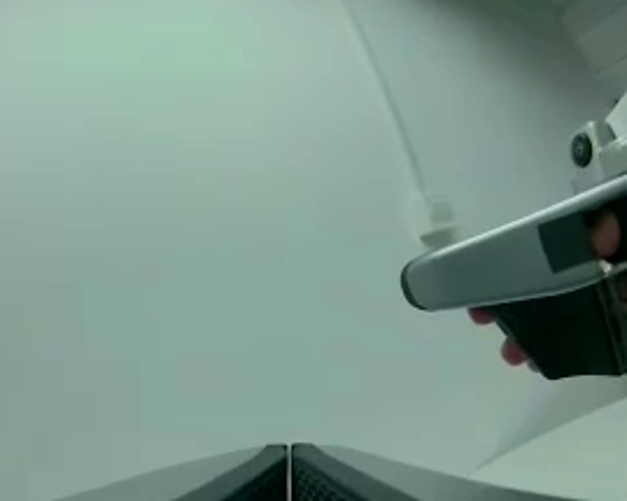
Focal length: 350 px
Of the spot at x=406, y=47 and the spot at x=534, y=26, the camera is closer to the spot at x=406, y=47.
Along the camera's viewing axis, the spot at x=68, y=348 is 42.1cm out.
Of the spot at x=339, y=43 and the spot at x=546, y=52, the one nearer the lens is the spot at x=339, y=43.
